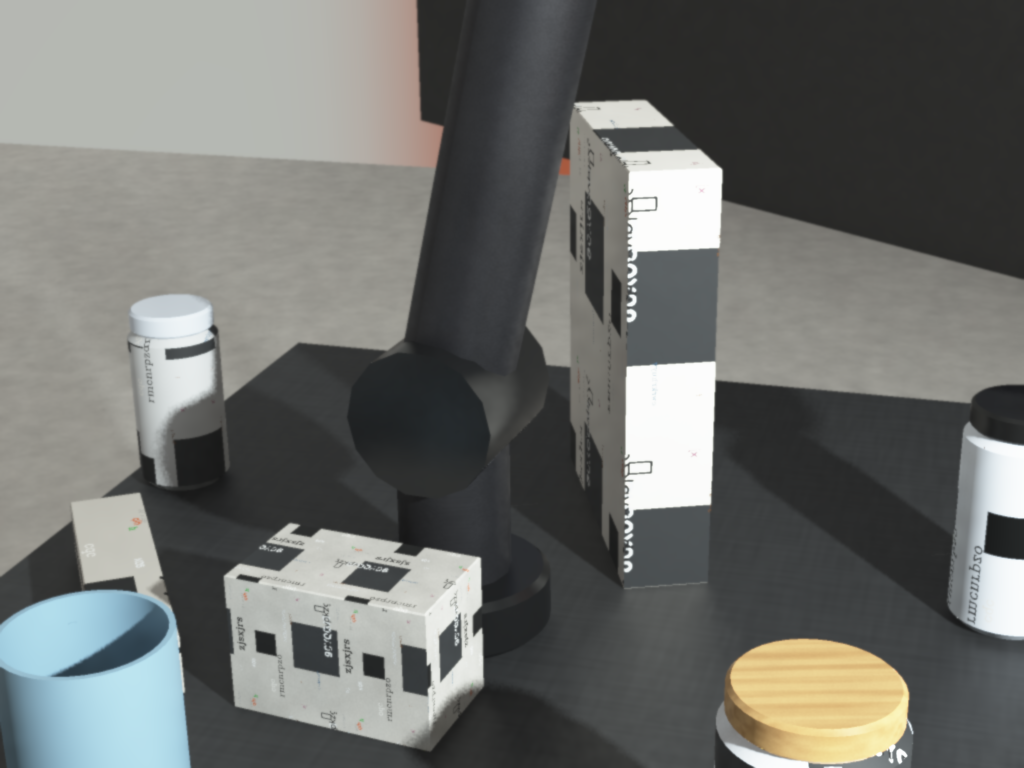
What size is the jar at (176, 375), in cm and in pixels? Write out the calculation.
Physical size ≈ 13.5 cm
Opposite edges: (168, 295), (188, 489)
Apparent size = sqrt((188 - 168)^2 + (489 - 295)^2) = 195 px
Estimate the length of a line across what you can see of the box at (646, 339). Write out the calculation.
Physical size ≈ 32.0 cm
Opposite edges: (646, 101), (646, 586)
Apparent size = 586 - 101 = 485 px
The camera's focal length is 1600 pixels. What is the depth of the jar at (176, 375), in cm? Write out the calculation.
Depth = focal length * physical size / apparent size = 1600 * 13.5 / 195 = 110.8 cm
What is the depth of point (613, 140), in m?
0.96
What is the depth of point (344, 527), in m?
1.06
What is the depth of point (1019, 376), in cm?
350.4
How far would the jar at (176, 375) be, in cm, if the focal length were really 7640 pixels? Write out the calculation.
Depth = focal length * physical size / apparent size = 7640 * 13.5 / 195 = 528.9 cm
